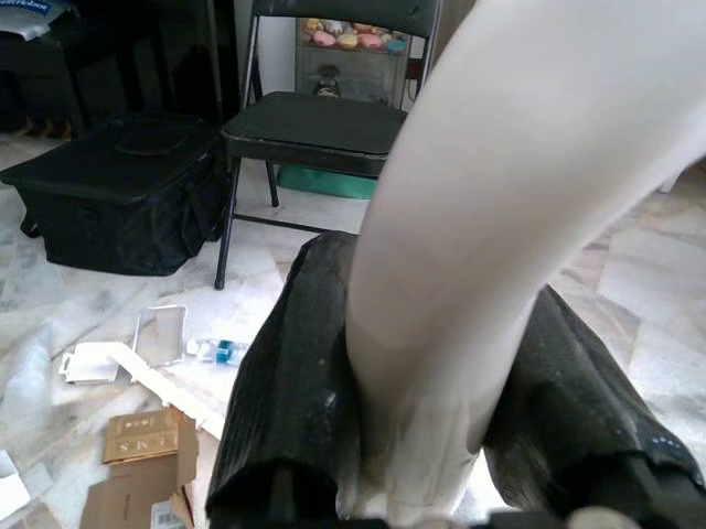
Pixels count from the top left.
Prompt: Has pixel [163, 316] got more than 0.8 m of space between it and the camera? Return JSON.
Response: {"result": true}

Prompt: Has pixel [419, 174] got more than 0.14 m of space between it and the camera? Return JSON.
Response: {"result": false}

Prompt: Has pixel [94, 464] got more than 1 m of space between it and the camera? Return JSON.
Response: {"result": false}

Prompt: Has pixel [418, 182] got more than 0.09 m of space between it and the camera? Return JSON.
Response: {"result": false}

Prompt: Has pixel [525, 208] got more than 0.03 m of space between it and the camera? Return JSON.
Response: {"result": true}

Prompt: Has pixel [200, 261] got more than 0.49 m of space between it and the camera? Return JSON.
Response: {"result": true}

